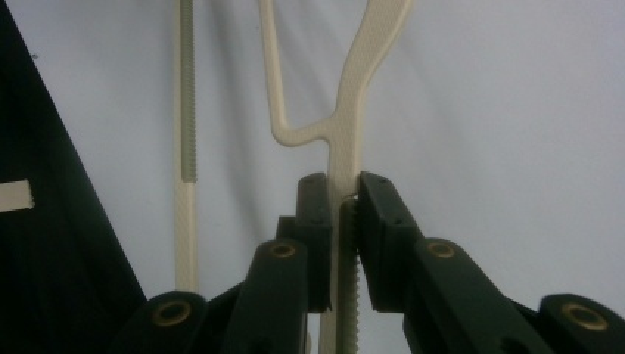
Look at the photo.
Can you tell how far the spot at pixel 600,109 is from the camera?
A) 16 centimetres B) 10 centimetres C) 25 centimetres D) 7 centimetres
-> C
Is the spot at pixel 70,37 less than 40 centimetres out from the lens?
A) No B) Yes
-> B
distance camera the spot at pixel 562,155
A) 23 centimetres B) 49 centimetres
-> A
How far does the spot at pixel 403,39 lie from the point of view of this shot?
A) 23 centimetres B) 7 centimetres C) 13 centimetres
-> A
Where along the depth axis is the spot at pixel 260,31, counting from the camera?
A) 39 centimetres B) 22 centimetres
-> B
